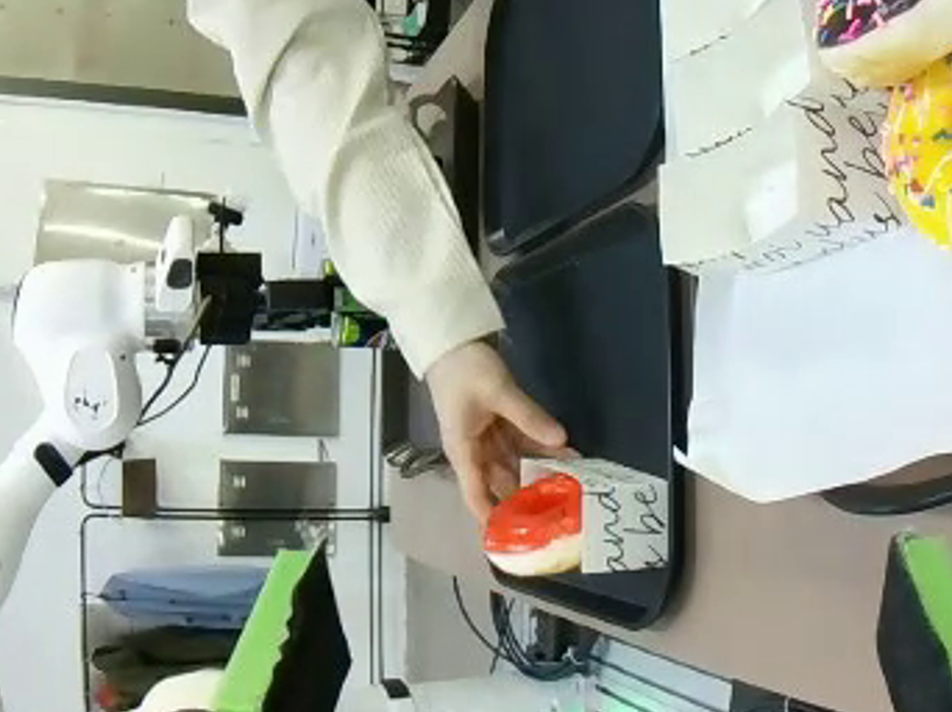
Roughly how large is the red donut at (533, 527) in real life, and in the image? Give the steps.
True span ≈ 5.5 cm
Edges: (534, 482), (534, 574)
Span in the image = 574 - 482 = 92 px
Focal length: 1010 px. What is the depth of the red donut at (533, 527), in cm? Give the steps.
Distance from the camera = focal length · true span / span in the image = 1010 · 5.5 / 92 = 60.4 cm
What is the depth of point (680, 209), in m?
0.476
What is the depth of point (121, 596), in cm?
382.8
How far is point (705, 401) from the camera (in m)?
0.495
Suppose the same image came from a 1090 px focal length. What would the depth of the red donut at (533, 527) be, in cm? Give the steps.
Distance from the camera = focal length · true span / span in the image = 1090 · 5.5 / 92 = 65.2 cm
